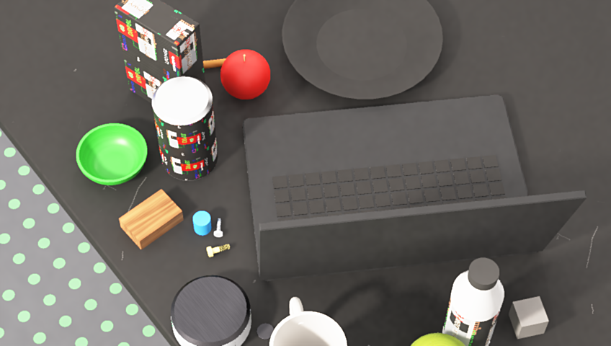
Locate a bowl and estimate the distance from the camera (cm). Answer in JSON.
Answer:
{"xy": [112, 153], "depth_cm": 143.6}

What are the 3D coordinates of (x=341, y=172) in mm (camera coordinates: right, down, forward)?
(42, 0, 1414)

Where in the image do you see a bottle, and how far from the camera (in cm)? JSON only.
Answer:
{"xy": [475, 303], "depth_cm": 121.2}

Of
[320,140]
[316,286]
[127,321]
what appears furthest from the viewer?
[127,321]

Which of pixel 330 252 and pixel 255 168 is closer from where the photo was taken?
pixel 330 252

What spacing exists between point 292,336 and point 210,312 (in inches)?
4.06

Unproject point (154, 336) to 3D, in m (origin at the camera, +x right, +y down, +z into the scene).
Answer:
(-0.283, 0.307, 2.284)

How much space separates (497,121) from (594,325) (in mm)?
275

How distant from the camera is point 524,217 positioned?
48.11 inches

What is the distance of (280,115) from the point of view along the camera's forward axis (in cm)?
145.8

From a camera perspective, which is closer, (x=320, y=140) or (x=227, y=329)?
(x=227, y=329)

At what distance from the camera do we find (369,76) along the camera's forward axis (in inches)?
59.07

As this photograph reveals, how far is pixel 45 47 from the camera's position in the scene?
5.006 feet

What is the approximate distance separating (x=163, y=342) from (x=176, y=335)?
3.286 feet

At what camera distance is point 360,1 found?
61.40 inches

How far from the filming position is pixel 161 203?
1382 mm

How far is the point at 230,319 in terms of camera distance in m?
1.288

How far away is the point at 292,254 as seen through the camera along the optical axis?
4.120 ft

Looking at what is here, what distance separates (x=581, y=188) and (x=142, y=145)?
51.4cm
